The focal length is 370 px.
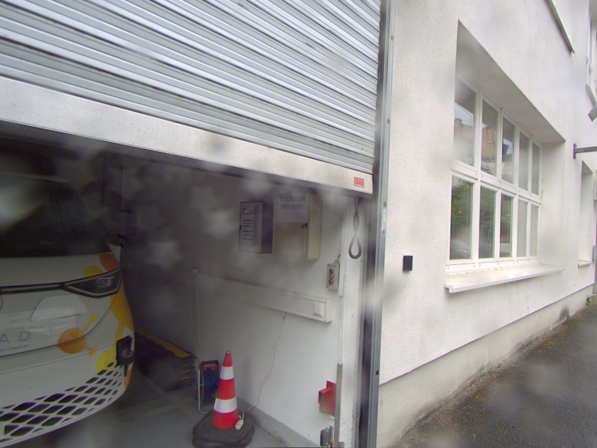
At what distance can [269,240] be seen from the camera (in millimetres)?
2583

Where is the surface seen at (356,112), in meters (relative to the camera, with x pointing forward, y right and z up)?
(2.07, 0.33, 0.60)

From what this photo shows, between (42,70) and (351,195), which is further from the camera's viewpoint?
(351,195)

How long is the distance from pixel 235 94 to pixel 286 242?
1196 millimetres

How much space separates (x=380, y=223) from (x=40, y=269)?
2.12 m

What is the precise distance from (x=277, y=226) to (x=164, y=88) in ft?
4.92

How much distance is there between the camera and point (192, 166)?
52.9 inches

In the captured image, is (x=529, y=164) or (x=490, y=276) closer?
(x=490, y=276)

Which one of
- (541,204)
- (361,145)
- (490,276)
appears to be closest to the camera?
(361,145)

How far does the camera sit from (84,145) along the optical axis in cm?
123

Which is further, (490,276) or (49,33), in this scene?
(490,276)

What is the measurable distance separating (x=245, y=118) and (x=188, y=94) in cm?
37

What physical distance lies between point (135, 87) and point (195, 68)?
0.34 metres

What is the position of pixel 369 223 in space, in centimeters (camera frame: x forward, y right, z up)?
(223, 44, 1)

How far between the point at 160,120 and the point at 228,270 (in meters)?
2.08

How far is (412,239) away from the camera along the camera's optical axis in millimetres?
2578

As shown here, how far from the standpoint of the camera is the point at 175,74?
119 cm

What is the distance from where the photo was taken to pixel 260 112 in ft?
4.87

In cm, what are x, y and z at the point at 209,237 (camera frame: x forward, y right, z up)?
(334, -81, -11)

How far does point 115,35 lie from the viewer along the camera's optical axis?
3.32ft

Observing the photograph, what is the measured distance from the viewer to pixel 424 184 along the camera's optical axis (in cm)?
268

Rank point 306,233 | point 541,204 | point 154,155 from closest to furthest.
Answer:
1. point 154,155
2. point 306,233
3. point 541,204

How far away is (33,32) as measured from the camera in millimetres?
1047
